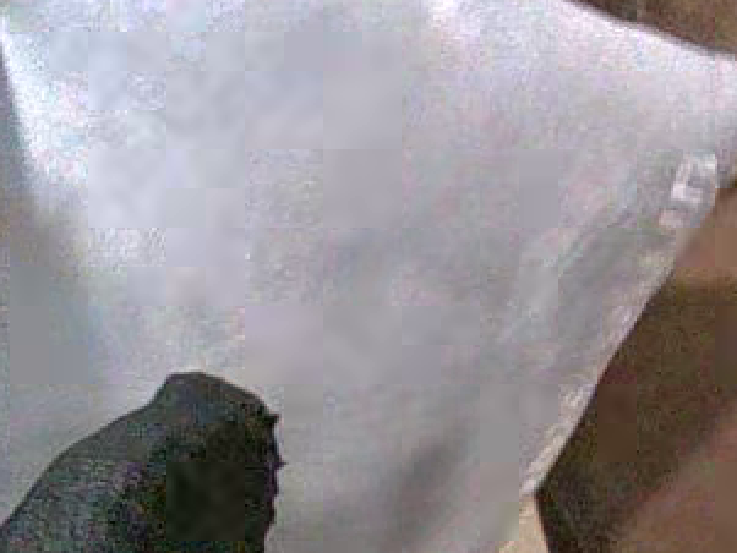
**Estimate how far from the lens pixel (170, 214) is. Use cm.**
28.8

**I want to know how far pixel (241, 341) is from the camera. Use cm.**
29.7

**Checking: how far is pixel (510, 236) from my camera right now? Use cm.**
30.8

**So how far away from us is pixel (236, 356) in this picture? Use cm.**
29.8

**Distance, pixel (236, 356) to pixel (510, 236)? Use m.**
0.090

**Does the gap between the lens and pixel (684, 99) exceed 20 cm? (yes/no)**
yes

